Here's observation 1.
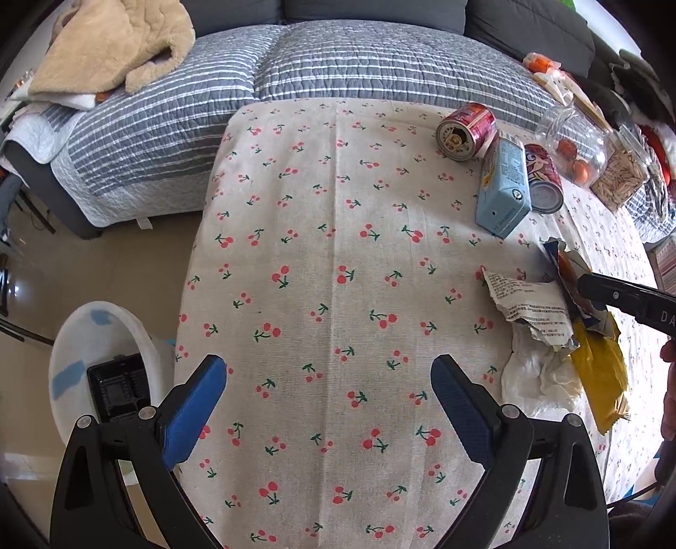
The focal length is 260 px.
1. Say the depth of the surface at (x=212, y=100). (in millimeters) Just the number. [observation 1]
278
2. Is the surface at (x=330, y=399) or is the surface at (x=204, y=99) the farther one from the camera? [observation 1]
surface at (x=204, y=99)
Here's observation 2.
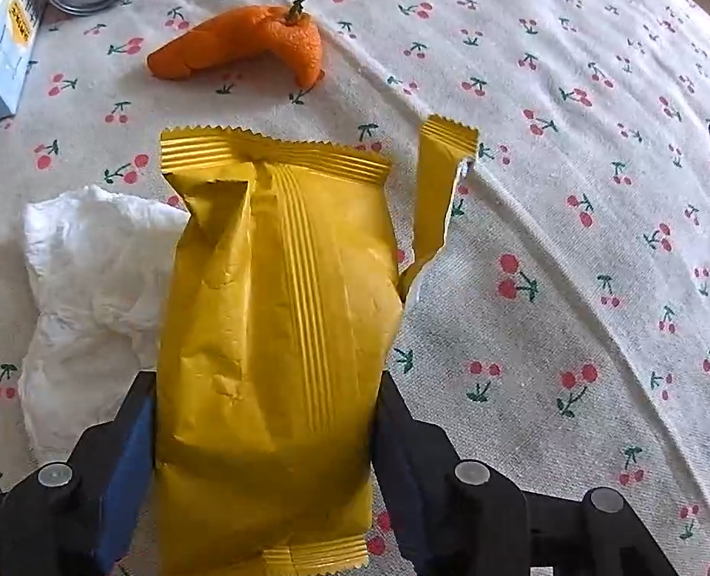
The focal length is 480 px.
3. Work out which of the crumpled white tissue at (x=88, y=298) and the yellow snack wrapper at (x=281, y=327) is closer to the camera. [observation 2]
yellow snack wrapper
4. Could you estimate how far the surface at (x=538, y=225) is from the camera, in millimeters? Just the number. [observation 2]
158
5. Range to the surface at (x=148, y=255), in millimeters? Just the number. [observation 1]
549
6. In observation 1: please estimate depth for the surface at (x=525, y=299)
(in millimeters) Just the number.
142
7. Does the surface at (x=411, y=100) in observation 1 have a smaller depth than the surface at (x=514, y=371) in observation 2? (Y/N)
N
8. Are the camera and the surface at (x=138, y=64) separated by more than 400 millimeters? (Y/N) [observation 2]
N
